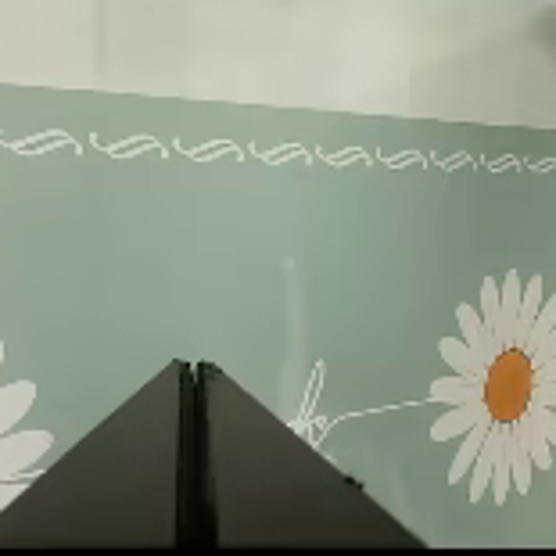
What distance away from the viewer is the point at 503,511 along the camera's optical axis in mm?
456

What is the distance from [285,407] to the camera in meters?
0.361

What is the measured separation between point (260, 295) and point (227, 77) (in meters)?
0.088

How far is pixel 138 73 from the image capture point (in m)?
0.308

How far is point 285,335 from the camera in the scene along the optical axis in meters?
0.358

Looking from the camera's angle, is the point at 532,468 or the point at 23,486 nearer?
the point at 23,486

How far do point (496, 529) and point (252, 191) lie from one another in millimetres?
231

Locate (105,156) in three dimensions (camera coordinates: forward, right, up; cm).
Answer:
(30.3, -6.1, 4.3)

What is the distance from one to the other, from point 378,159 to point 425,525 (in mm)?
176

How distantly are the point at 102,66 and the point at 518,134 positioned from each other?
232 millimetres

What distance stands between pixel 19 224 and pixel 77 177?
0.087 feet

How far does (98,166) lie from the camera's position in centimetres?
30.1

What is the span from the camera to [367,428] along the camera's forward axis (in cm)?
39.1

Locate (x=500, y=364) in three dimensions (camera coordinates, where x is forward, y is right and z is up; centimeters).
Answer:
(44.6, 11.2, -4.3)

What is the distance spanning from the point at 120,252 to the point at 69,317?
3.0 centimetres

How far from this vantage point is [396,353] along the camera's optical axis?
399 mm

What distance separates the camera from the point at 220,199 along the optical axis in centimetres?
33.4

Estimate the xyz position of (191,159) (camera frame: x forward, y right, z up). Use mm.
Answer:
(325, -33, 45)

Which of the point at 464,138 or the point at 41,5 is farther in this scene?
the point at 464,138

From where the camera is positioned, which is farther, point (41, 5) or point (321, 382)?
point (321, 382)

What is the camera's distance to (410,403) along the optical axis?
407 mm
